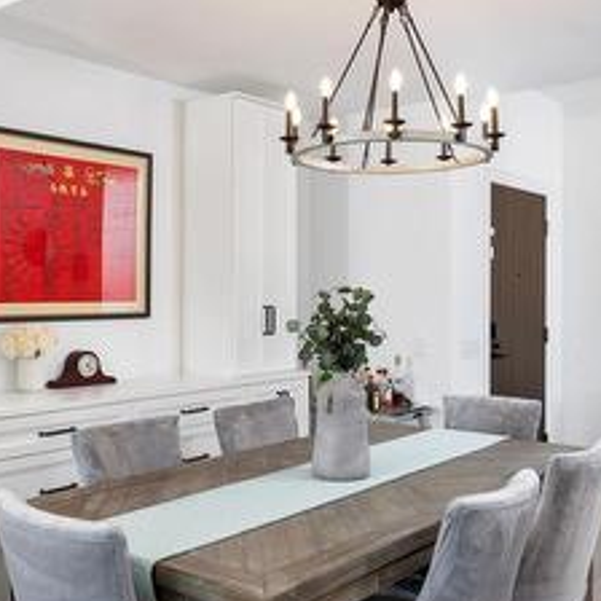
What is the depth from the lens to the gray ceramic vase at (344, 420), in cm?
256.2
